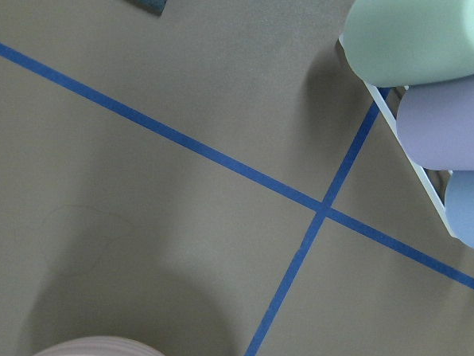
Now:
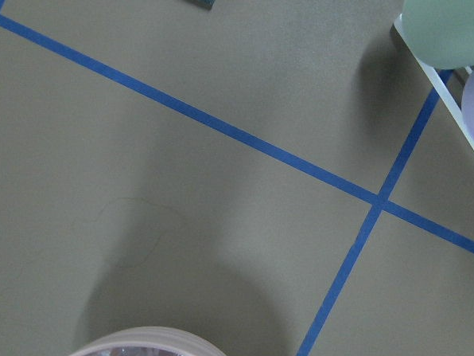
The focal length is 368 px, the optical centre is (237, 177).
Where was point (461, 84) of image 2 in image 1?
[399, 98]
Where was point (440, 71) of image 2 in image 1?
[380, 88]
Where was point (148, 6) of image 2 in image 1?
[95, 9]
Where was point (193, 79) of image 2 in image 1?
[142, 85]
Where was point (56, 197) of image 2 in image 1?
out of view
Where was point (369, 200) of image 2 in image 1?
[313, 207]
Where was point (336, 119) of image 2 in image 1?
[284, 129]
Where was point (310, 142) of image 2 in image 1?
[258, 151]
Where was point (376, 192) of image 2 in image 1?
[320, 199]
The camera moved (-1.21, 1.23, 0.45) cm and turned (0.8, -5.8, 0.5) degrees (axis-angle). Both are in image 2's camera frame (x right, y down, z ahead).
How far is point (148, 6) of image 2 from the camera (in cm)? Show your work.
In image 1: (95, 9)
Lens distortion: small
Without the rotation = (95, 9) rotated by (-0.8, 5.8, -0.5) degrees = (136, 22)
Parallax in y = 22 − 6 = 16 px
Pixels from centre = 22 − 177 = -155 px
Depth = (focal length × move down − pixels from centre × move ahead) ÷ parallax = (368 × 1.23 − (-155) × 0.45) ÷ 16 = (452.64 − (-69.75)) ÷ 16 = 522.39 ÷ 16 = 32.6 cm
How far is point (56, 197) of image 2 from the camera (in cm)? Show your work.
In image 1: out of view, so can't triangulate
Estimated depth ≈ 34.8 cm
